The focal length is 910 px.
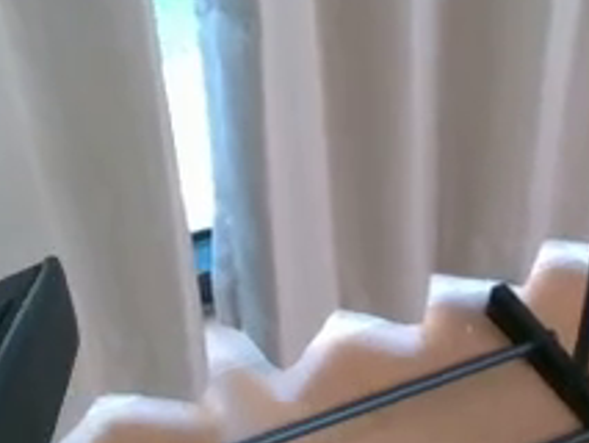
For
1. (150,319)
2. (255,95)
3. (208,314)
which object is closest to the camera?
(255,95)

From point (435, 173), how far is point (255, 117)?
312 millimetres

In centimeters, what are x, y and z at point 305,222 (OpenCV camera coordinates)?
(1.4, 0.3, 109.0)

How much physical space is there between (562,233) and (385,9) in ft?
1.767

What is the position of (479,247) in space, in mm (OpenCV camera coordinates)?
(258, 37, 1256)

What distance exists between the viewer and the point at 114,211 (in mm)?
991

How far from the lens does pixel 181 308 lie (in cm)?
106.7

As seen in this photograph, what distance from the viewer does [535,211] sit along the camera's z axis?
1.214m

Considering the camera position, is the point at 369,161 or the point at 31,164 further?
the point at 369,161

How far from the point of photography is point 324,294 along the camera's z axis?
1.194 m

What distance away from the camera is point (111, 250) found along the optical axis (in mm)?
1020

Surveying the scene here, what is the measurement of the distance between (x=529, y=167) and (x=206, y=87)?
44.0cm

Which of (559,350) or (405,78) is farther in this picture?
(559,350)

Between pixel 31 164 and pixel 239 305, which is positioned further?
pixel 239 305

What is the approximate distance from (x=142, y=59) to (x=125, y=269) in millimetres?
255

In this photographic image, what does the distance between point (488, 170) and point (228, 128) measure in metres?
0.375

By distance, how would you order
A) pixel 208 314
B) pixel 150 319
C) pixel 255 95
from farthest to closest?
pixel 208 314 > pixel 150 319 > pixel 255 95

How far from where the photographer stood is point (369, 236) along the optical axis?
3.782 feet

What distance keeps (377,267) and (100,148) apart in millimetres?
405

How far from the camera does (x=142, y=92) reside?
0.912 metres

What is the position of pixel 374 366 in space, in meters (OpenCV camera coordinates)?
(0.108, 0.196, 1.209)

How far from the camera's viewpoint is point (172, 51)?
3.258 ft

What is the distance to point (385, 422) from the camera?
3.687ft
